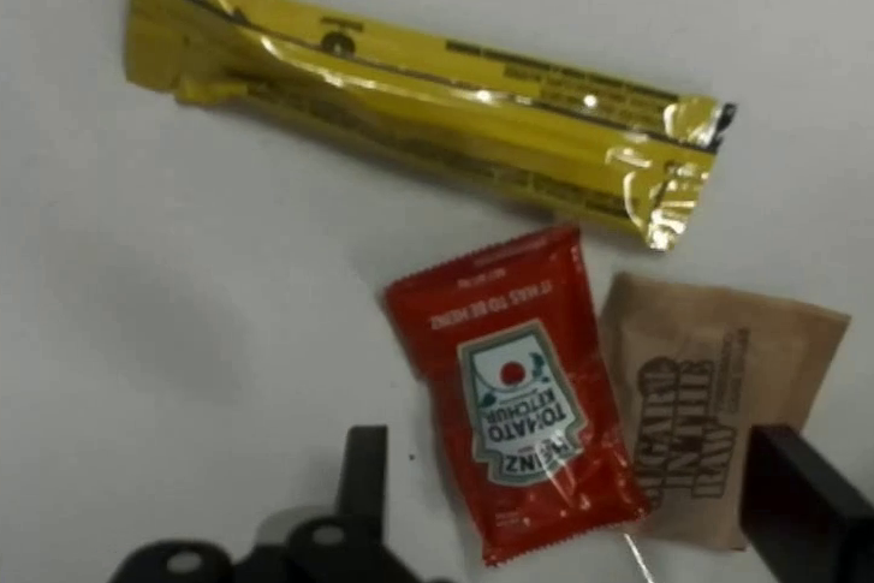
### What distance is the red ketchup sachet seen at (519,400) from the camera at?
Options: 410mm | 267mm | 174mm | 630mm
174mm

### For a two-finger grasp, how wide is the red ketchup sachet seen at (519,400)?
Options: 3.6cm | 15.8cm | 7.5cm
3.6cm

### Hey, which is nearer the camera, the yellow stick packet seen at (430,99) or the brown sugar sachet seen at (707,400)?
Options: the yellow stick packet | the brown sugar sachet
the yellow stick packet

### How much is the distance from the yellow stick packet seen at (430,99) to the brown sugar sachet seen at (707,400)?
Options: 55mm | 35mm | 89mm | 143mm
89mm

